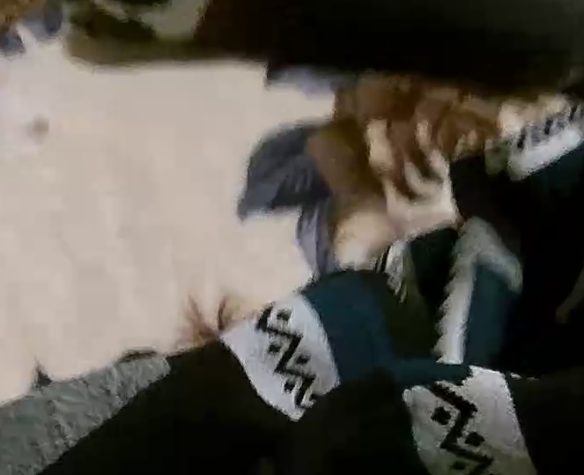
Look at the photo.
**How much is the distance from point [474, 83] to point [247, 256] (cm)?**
17.7 centimeters

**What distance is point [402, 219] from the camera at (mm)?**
239 millimeters

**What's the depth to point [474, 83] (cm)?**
29.5 centimeters

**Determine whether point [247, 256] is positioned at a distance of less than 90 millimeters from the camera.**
No

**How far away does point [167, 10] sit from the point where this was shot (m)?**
0.235 meters

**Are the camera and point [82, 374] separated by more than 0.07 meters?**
Yes

